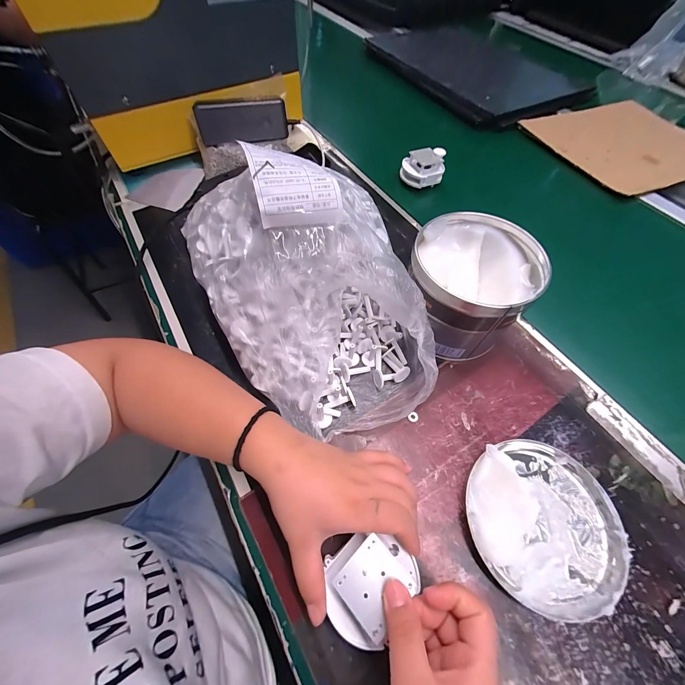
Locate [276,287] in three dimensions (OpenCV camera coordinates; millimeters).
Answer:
(-60, -49, 266)

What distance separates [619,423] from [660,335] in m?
0.545

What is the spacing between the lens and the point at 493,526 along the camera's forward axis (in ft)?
0.800

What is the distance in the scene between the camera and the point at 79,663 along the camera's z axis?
164 millimetres

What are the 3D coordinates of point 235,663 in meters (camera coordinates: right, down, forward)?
(-0.100, 0.300, 0.275)

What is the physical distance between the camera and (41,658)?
15.5 cm

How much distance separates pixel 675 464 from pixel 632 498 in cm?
6.5

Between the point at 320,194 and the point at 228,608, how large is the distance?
1.417ft

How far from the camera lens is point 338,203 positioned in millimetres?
265

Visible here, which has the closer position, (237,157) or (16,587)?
(16,587)

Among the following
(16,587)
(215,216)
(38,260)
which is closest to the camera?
(16,587)

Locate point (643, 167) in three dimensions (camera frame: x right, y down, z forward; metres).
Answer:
(0.585, -0.342, 0.572)

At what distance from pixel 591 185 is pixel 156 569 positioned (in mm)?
837

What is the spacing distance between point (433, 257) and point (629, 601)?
0.337 meters

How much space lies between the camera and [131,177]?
0.491m

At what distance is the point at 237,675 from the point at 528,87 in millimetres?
1169

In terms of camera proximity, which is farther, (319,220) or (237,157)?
(237,157)

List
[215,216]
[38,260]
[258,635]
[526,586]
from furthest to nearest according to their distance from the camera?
[38,260]
[258,635]
[215,216]
[526,586]

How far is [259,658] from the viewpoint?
31.2cm

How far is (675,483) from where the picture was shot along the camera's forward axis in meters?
0.279

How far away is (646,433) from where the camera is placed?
0.302 m

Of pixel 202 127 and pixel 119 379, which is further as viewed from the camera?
pixel 202 127

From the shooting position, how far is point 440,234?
1.074ft
